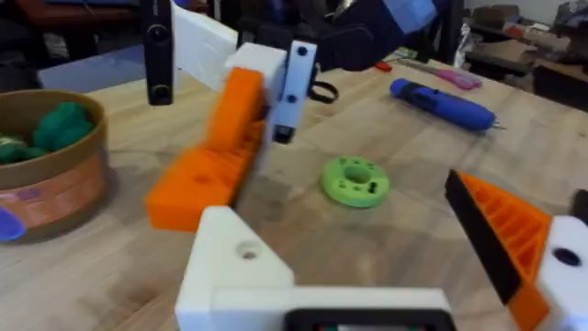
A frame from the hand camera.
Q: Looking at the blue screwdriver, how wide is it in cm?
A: about 4.9 cm
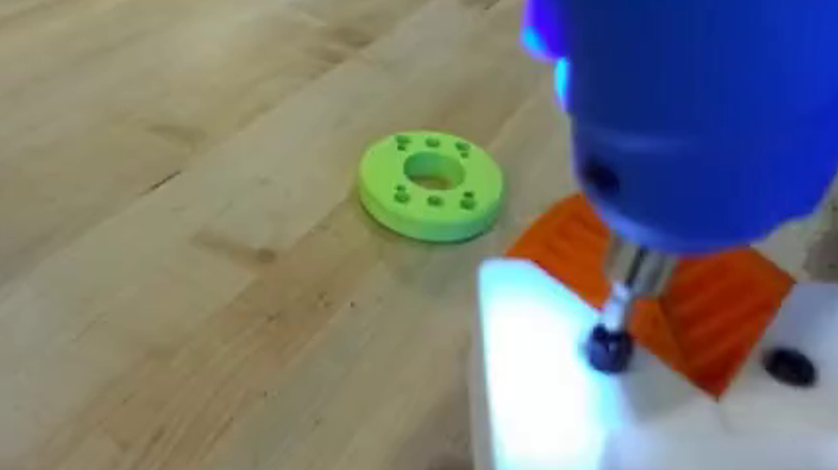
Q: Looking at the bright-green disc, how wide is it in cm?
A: about 8.8 cm
